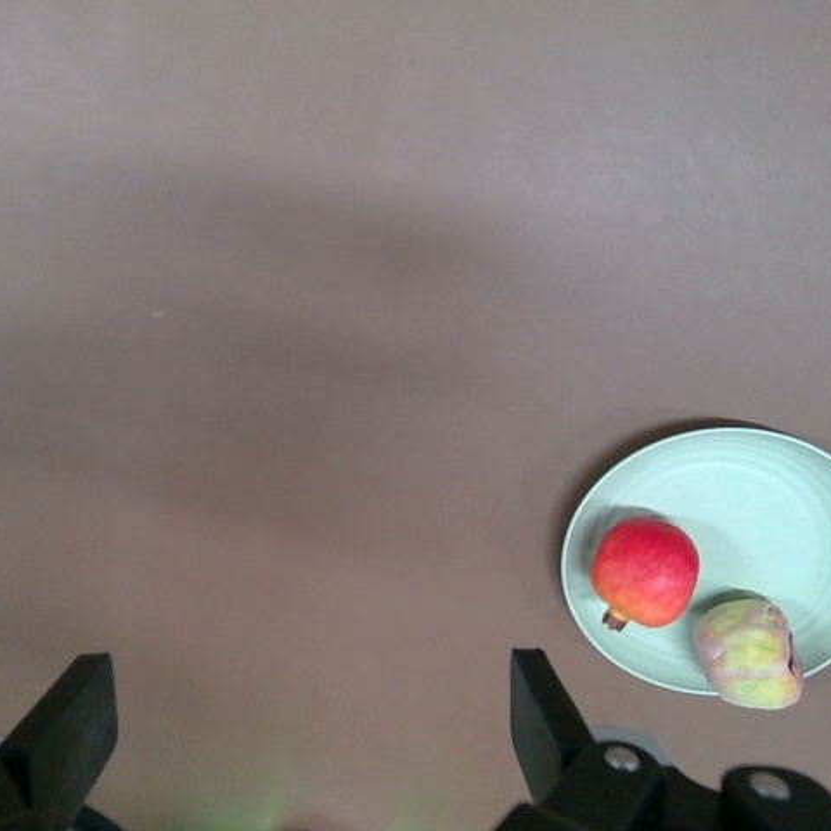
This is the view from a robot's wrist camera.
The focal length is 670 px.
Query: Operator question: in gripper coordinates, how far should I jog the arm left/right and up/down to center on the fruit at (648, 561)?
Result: 21.5 centimeters to the right, 7.4 centimeters down.
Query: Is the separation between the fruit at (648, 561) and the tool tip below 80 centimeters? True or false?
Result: True.
